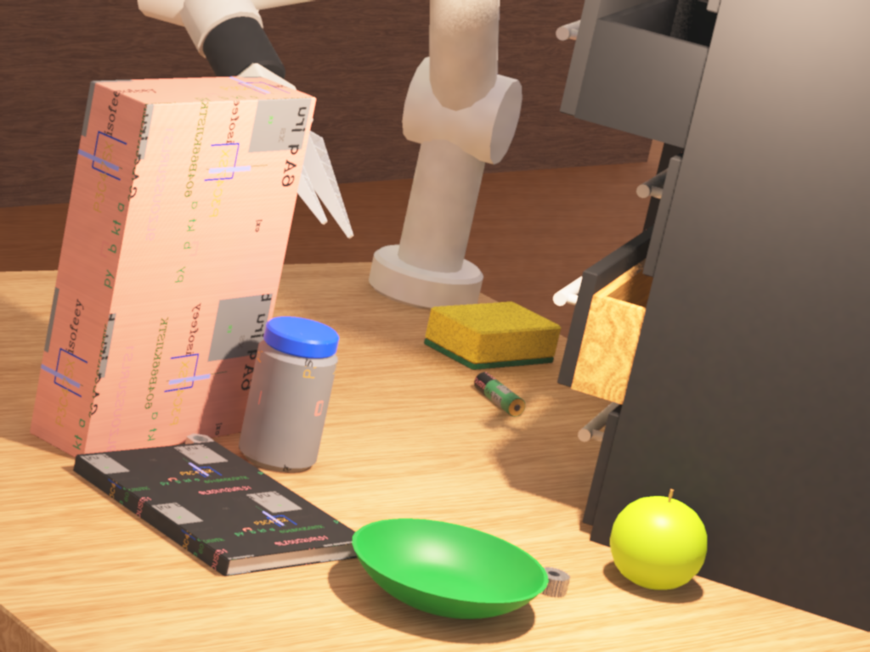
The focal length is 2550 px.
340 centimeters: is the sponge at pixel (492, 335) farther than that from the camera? Nope
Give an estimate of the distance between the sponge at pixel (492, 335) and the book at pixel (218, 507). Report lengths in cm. 56 centimeters
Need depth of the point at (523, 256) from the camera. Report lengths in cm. 634 centimeters
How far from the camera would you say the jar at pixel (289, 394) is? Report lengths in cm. 201 centimeters
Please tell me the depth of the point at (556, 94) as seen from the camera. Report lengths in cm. 724 centimeters
